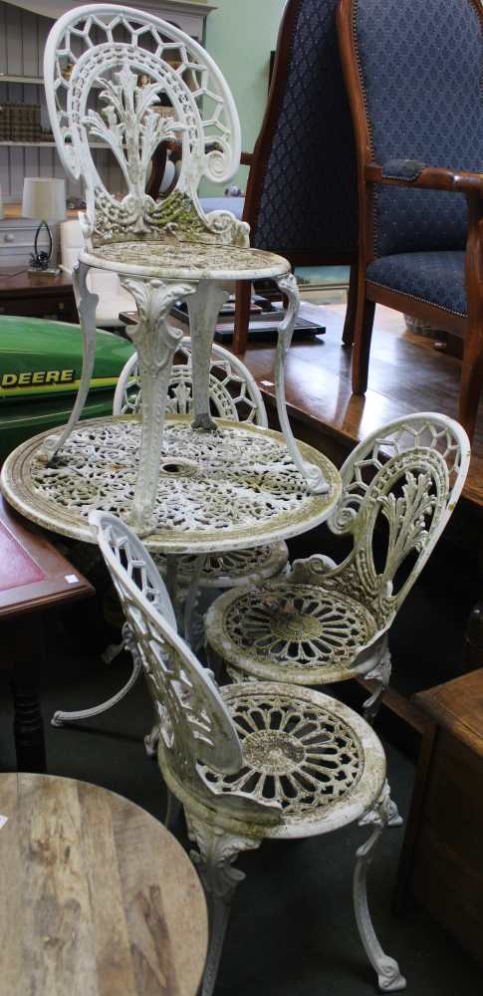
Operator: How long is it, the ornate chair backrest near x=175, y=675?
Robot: approx. 1.5 feet
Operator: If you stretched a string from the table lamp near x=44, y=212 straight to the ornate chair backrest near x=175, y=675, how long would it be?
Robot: approx. 10.4 feet
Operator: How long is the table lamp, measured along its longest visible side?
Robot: approx. 1.1 feet
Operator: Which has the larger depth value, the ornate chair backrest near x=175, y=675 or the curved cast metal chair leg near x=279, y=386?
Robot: the curved cast metal chair leg
